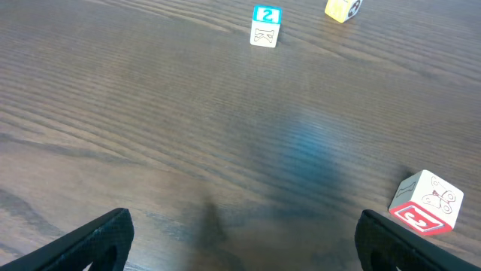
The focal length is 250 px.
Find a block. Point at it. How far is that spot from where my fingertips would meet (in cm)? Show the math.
Where the fingertips would meet: at (240, 222), depth ≈ 9.5 cm
Block: at (425, 206), depth ≈ 16.2 cm
Ahead = object depth − fingertip depth = 16.2 − 9.5 = 6.7 cm
Right of the fingertips ≈ 12.3 cm
Down from the fingertips ≈ 1.4 cm
Distance = √(ahead² + right² + down²) = √(6.7² + 12.3² + 1.4²) = 14.1 cm
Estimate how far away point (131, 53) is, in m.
0.258
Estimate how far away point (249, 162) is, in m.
0.204
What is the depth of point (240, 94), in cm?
24.0
